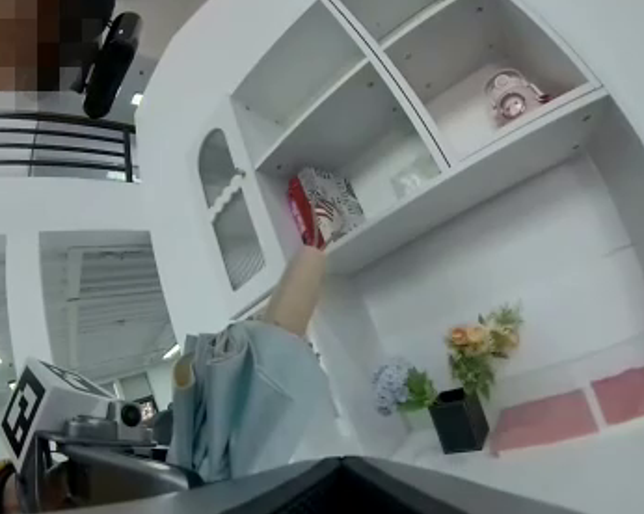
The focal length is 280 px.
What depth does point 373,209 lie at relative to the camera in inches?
30.97

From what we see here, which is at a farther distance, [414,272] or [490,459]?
[414,272]

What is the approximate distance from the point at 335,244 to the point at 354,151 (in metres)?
0.37

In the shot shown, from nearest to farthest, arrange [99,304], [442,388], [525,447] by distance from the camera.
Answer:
[525,447], [442,388], [99,304]

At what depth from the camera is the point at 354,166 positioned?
828 mm

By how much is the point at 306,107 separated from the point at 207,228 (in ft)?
1.73

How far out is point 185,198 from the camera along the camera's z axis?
1.51 m

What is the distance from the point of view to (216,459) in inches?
4.00

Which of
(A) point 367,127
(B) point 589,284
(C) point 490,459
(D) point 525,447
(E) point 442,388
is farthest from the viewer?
(A) point 367,127

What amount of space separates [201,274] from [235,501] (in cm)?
144.8

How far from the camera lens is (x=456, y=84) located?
2.112 feet

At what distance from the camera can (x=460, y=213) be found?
2.080 ft

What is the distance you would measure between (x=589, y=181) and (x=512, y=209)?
18.2cm

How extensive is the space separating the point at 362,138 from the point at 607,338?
773 millimetres

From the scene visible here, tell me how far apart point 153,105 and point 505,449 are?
2762 millimetres

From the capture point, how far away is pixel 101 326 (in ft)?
10.27

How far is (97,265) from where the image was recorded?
2180 millimetres

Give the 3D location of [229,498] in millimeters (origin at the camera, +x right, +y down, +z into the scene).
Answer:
(-29, 69, 63)

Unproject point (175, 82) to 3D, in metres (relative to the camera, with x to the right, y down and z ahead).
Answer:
(-0.969, -1.184, 1.705)

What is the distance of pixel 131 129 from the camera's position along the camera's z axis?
7.942 feet

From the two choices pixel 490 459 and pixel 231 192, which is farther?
pixel 231 192

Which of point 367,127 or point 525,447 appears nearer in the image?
point 525,447

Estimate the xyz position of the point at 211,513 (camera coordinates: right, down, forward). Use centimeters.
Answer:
(-3.2, 6.6, 5.3)
